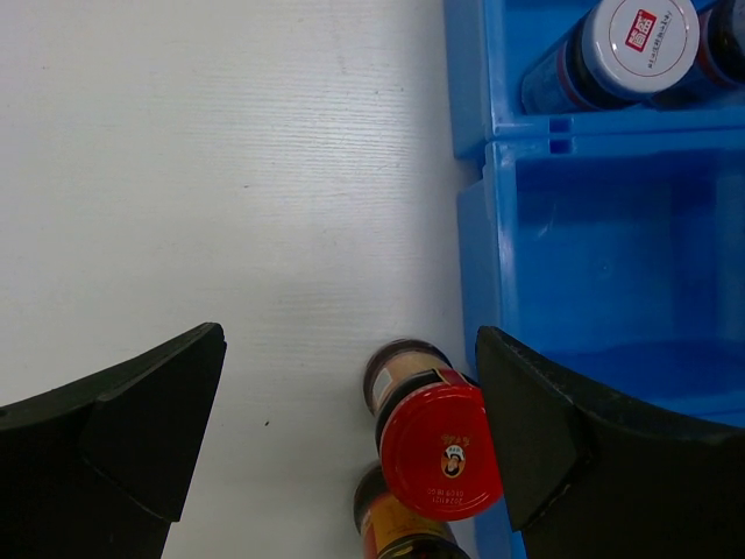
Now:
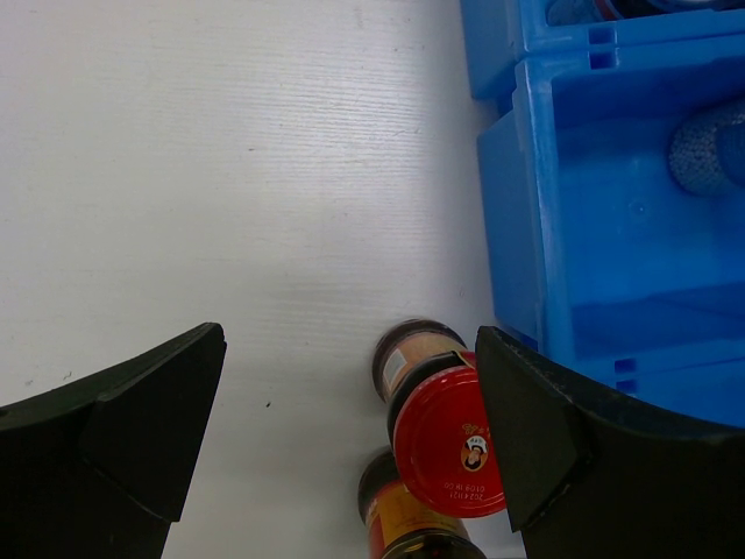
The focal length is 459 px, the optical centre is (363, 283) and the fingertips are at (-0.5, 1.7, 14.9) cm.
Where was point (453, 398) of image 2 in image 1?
[433, 411]
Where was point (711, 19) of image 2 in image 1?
[656, 117]
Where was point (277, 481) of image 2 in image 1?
[275, 494]
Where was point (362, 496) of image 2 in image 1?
[357, 508]
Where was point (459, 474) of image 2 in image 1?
[440, 480]
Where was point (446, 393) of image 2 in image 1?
[427, 406]
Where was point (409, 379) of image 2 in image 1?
[394, 394]
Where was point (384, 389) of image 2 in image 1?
[374, 405]
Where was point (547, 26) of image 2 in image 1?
[513, 114]
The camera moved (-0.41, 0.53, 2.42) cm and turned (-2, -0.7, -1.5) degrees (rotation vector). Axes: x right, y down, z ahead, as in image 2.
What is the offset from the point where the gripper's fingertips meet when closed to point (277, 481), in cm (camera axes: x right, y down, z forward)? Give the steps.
In image 1: (275, 494)
Lens distortion: small
Corrected for the turn = (275, 494) rotated by (2, 0.7, 1.5) degrees = (277, 472)
Parallax in y = 472 − 481 = -9 px, too small to triangulate
Estimated depth ≈ 32.8 cm
Right of the camera = (x − centre x) × depth ÷ focal length = (277 − 363) × 32.8 ÷ 459 = -6.1 cm
Down from the camera = (y − centre y) × depth ÷ focal length = (481 − 283) × 32.8 ÷ 459 = 14.1 cm
From the fingertips = (right, down, depth) − fingertips = (-6.1, 14.1, 32.8) − (-0.5, 1.7, 14.9) = (-5.6, 12.4, 17.9) cm
Is that point where the fingertips would close? no
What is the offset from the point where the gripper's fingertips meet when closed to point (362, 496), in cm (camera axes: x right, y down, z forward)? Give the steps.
In image 1: (357, 508)
Lens distortion: small
Corrected for the turn = (357, 508) rotated by (2, 0.7, 1.5) degrees = (357, 488)
Parallax in y = 488 − 496 = -8 px, too small to triangulate
Estimated depth ≈ 30.6 cm
Right of the camera = (x − centre x) × depth ÷ focal length = (362 − 363) × 30.6 ÷ 459 = -0.1 cm
Down from the camera = (y − centre y) × depth ÷ focal length = (496 − 283) × 30.6 ÷ 459 = 14.2 cm
From the fingertips = (right, down, depth) − fingertips = (-0.1, 14.2, 30.6) − (-0.5, 1.7, 14.9) = (0.4, 12.5, 15.7) cm
Is that point where the fingertips would close? no
